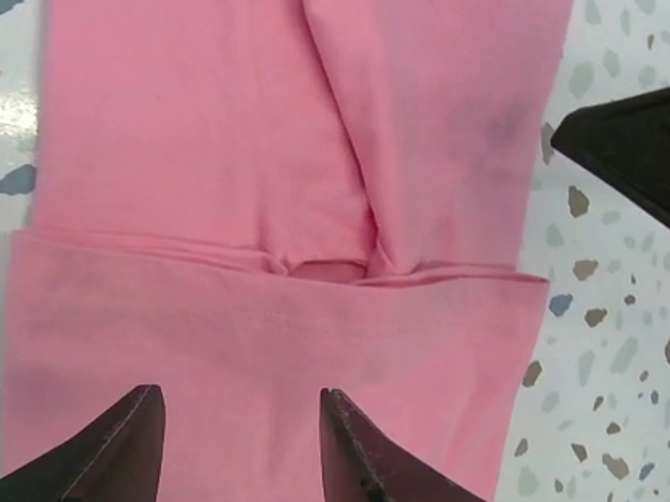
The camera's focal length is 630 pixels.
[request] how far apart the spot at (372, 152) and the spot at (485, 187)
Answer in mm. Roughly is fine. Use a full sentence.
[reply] Taking depth into account, the spot at (372, 152) and the spot at (485, 187) are 76 mm apart.
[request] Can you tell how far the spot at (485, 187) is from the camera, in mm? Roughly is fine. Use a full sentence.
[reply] Seen from the camera, the spot at (485, 187) lies at a depth of 311 mm.
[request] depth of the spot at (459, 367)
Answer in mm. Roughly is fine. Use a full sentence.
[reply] Measured from the camera, the spot at (459, 367) is 301 mm away.
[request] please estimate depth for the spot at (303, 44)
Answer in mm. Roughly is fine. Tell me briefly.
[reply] The camera depth at the spot at (303, 44) is 255 mm.
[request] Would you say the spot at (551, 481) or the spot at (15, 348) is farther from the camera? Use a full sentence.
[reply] Comparing the spot at (551, 481) with the spot at (15, 348), the object at greater depth is the spot at (551, 481).
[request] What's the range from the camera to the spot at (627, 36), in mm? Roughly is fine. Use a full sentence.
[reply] The estimated depth of the spot at (627, 36) from the camera is 369 mm.
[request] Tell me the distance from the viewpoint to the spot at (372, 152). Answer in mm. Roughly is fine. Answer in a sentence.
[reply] The camera's distance to the spot at (372, 152) comes out to 261 mm.
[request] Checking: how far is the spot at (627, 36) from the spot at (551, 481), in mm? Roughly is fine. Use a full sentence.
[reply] The spot at (551, 481) lies at a distance from the spot at (627, 36) of about 255 mm.
